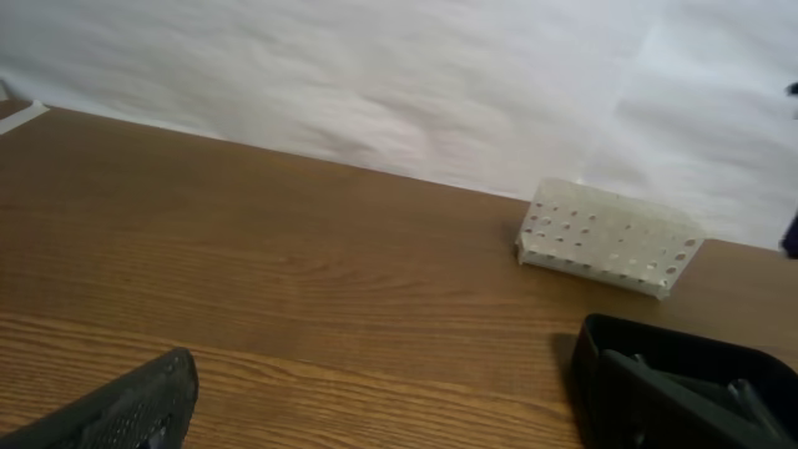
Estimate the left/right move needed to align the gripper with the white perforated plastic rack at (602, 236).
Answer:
It's 222 mm right.
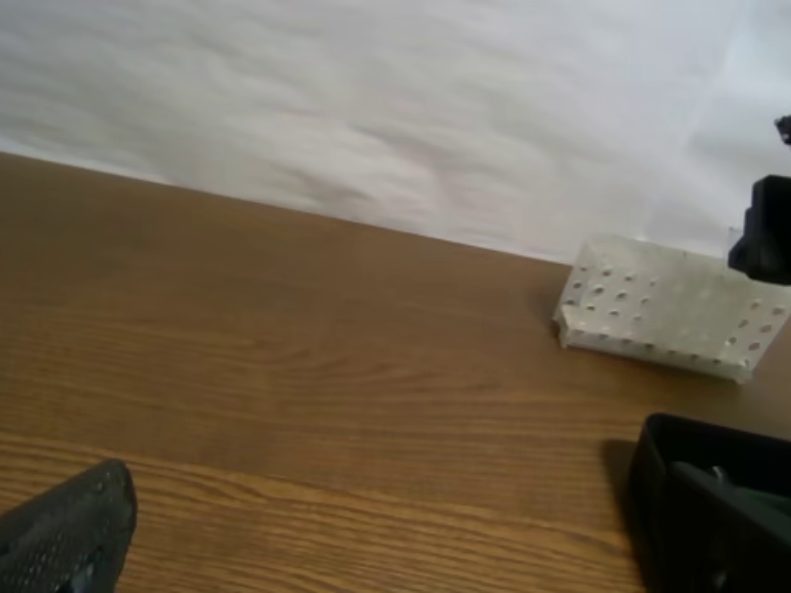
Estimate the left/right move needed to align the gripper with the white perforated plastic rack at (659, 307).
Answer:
It's 211 mm right.
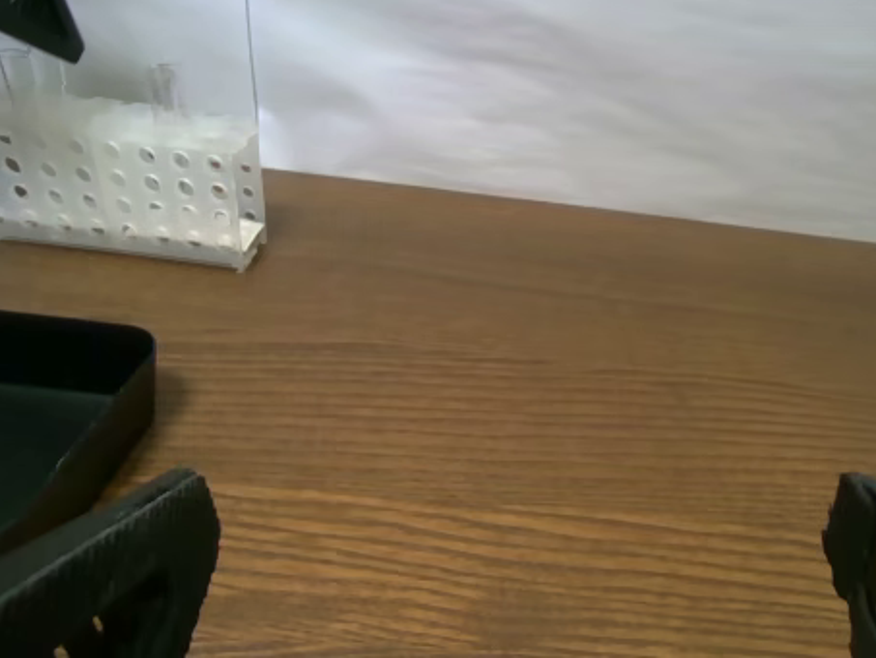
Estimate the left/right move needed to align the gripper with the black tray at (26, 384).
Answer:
It's 261 mm left.
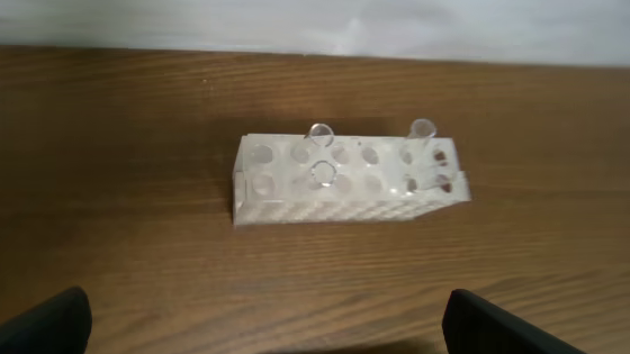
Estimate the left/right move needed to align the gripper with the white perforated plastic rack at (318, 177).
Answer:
It's 29 mm right.
